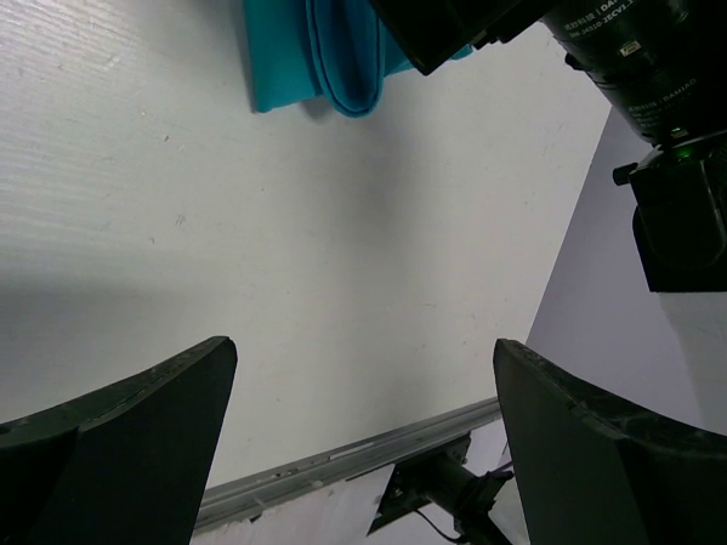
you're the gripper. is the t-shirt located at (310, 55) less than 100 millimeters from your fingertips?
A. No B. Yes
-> A.
